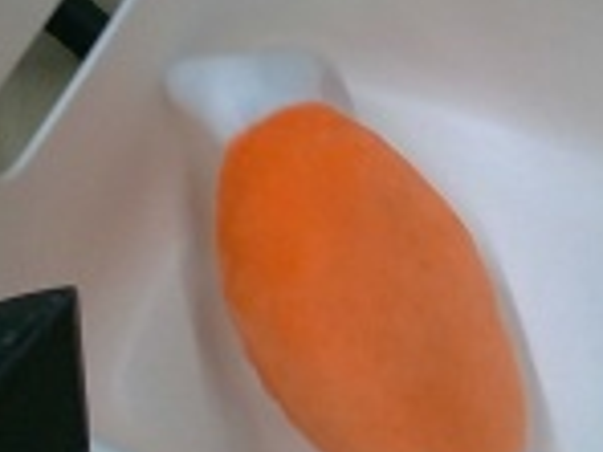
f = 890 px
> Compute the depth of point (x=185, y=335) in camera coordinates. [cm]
29.4 cm
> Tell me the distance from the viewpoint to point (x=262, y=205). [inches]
10.3 in
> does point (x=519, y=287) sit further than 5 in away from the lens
yes
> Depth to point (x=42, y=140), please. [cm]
23.7 cm
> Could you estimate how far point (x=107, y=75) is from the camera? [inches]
10.2 in
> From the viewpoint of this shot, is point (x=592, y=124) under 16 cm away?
no
